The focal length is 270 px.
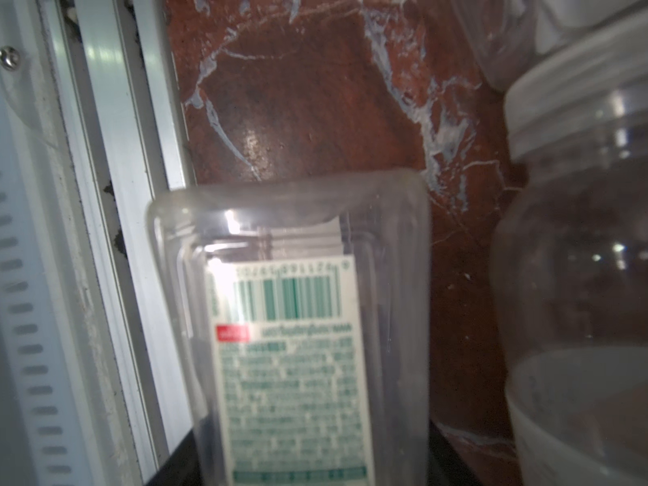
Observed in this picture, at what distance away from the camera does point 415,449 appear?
0.202 feet

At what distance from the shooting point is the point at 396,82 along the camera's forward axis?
0.11m

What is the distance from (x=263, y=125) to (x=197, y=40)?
0.05m

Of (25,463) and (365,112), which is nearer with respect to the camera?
(365,112)

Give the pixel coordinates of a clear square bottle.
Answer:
(289, 335)

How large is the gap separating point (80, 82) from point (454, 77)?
169 millimetres

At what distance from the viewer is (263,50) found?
11.4 centimetres

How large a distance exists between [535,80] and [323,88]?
0.07m

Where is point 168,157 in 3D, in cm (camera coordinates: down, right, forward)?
(-3.7, -7.2, 12.4)

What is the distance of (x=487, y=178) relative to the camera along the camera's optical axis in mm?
107

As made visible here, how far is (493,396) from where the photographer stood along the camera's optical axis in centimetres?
11.4

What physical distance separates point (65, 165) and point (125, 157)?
0.03m

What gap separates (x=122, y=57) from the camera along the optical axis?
12.2 cm

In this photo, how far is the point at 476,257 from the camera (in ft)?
0.36

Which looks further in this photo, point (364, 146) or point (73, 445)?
point (73, 445)

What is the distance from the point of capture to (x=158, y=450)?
138mm

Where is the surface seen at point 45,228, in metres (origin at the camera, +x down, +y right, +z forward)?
(-0.007, -0.143, 0.133)

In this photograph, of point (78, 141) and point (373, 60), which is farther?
point (78, 141)
